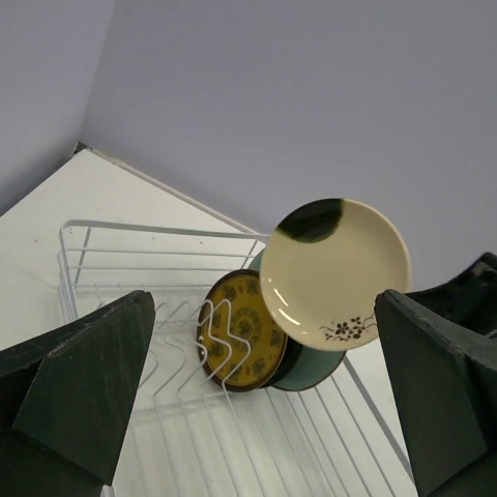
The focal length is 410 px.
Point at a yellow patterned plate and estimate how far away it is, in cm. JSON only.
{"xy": [246, 367], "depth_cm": 48.6}
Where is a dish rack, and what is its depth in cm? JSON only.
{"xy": [200, 439], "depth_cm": 45.6}
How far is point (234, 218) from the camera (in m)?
0.815
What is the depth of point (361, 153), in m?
0.712
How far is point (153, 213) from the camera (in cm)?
68.9
